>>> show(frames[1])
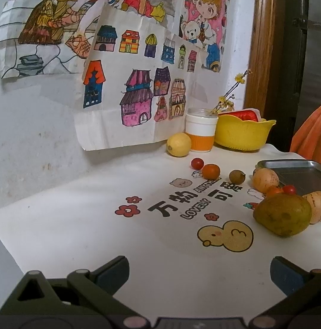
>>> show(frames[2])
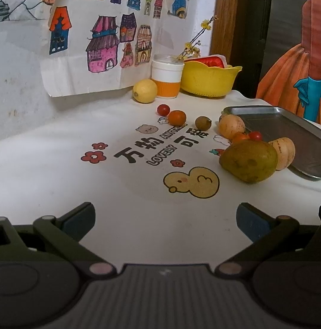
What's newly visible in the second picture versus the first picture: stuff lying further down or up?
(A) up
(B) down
B
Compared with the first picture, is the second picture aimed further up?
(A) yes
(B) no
B
